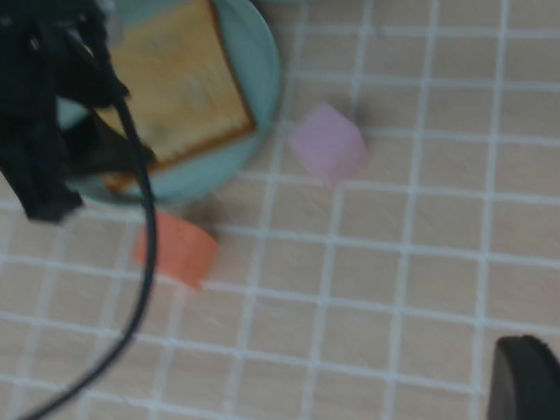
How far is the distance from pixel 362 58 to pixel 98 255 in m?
0.23

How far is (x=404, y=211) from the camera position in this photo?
0.40 metres

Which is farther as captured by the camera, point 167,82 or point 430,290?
point 167,82

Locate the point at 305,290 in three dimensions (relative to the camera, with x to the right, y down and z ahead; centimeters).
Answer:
(1.6, 5.2, 39.9)

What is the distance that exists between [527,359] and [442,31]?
38.5 cm

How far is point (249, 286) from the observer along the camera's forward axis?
1.347 feet

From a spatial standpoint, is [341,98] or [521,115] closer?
[521,115]

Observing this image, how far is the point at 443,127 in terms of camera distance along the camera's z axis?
16.33 inches

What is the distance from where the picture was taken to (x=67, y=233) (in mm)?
462

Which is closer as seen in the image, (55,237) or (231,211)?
(231,211)

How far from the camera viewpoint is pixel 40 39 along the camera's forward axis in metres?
0.31

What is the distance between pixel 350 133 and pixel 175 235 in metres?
0.13

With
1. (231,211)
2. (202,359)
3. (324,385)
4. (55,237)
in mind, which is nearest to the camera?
(324,385)

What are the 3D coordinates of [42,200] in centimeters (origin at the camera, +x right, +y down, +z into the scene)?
(-11.7, -0.4, 31.7)

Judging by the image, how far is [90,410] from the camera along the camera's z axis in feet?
1.34

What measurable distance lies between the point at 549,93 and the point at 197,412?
30.5cm

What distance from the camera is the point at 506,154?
39.6cm

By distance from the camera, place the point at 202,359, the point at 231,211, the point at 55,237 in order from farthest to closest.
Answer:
the point at 55,237 > the point at 231,211 > the point at 202,359

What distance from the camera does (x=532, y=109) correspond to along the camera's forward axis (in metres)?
0.40

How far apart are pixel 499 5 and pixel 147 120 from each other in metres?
0.26

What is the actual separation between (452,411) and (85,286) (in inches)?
10.18

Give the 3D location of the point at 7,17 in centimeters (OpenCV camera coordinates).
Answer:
(-12.3, -8.7, 29.8)

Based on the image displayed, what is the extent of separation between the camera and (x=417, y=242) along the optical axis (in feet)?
1.28
